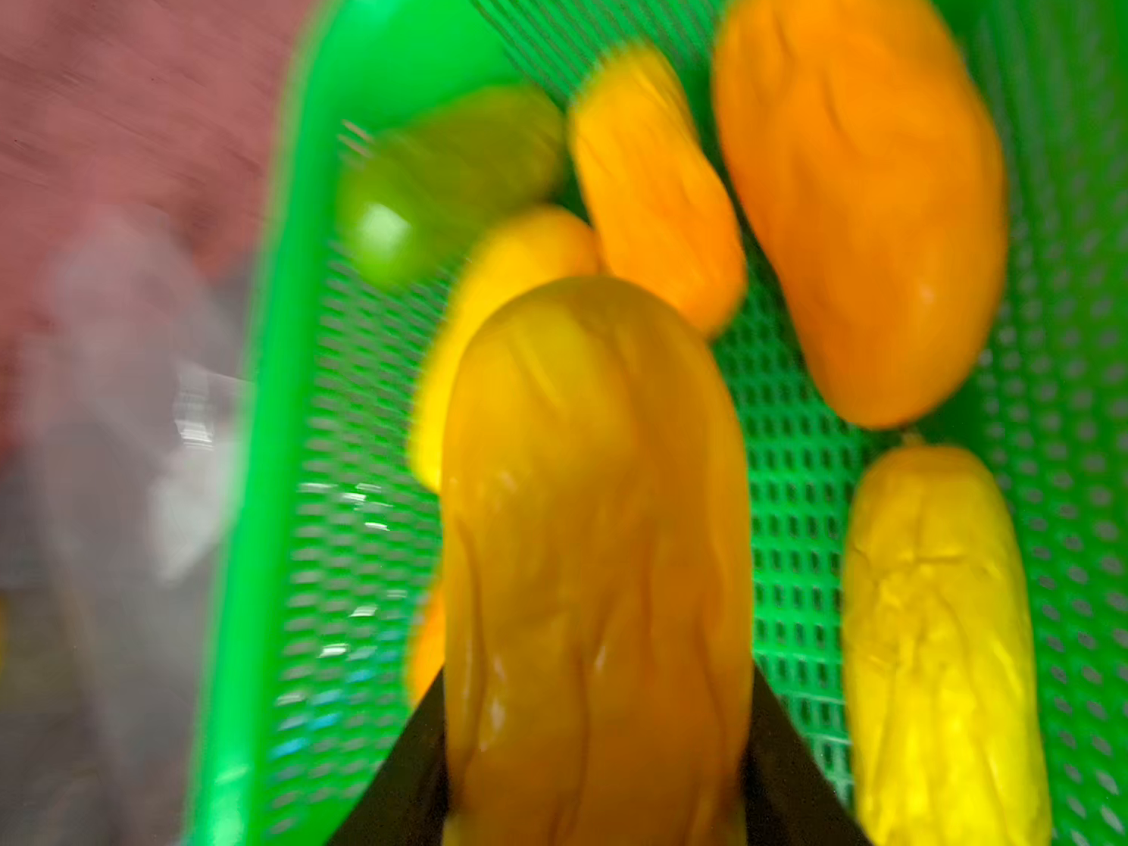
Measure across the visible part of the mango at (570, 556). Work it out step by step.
Actual span: about 4.6 cm
Endpoints: (442, 560), (749, 552)
Span in pixels = sqrt((749 - 442)^2 + (560 - 552)^2) = 307 px
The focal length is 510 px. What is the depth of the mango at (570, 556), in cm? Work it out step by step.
Depth = focal length * actual span / span in pixels = 510 * 4.6 / 307 = 7.6 cm
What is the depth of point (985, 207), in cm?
14.2
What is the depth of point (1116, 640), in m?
0.12
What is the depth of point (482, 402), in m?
0.08
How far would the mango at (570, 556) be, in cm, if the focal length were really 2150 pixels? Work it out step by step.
Depth = focal length * actual span / span in pixels = 2150 * 4.6 / 307 = 32.2 cm
